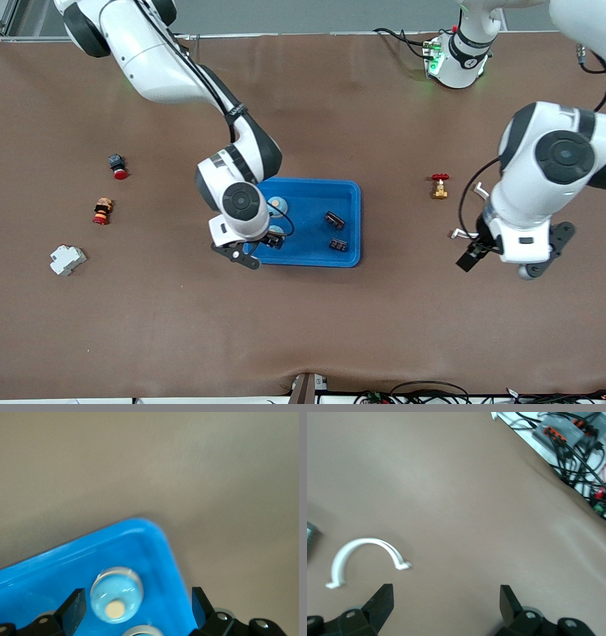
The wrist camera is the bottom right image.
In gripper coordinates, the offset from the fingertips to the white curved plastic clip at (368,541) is 20.6 cm left, 0.2 cm up and 27.2 cm forward.
